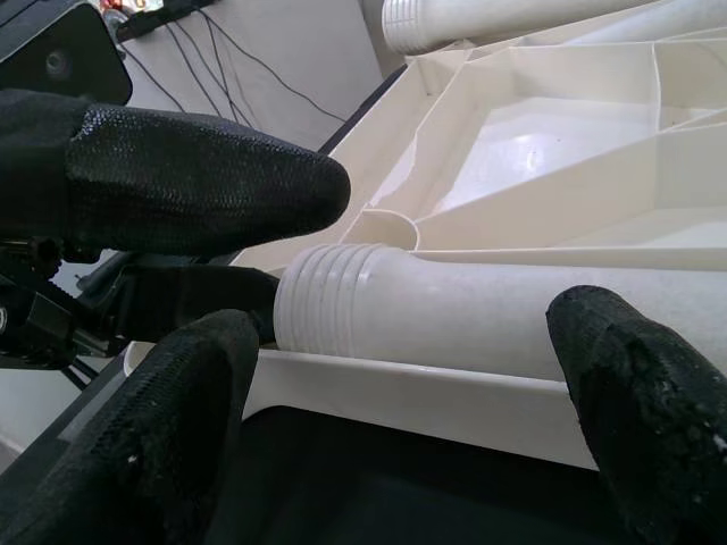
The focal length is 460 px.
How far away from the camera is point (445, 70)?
0.357 metres

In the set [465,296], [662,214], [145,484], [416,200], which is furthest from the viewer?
[416,200]

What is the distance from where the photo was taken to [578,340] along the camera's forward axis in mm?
85

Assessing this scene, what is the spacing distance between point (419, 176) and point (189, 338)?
197 millimetres

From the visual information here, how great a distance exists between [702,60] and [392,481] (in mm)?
244

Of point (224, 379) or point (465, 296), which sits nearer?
point (224, 379)

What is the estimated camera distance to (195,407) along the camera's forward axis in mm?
69

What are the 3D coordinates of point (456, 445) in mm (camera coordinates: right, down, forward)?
(29, 58, 156)

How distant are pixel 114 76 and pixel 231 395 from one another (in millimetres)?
99

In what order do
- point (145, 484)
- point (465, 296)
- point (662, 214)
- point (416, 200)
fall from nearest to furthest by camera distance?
point (145, 484), point (465, 296), point (662, 214), point (416, 200)

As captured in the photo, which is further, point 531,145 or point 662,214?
point 531,145

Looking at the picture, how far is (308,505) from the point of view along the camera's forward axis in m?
0.160

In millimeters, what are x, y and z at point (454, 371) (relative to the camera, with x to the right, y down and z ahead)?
(21, 24, 113)

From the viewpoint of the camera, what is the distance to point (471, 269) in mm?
129

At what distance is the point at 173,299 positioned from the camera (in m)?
0.134

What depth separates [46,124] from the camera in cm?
7.1

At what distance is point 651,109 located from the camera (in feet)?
0.747

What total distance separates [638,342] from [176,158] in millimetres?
77

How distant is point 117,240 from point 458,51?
0.338 m

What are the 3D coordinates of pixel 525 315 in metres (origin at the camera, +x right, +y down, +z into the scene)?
(0.038, 0.010, 0.112)

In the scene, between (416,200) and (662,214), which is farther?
(416,200)

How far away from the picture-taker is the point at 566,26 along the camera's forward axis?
308mm

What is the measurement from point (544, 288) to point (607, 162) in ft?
0.308
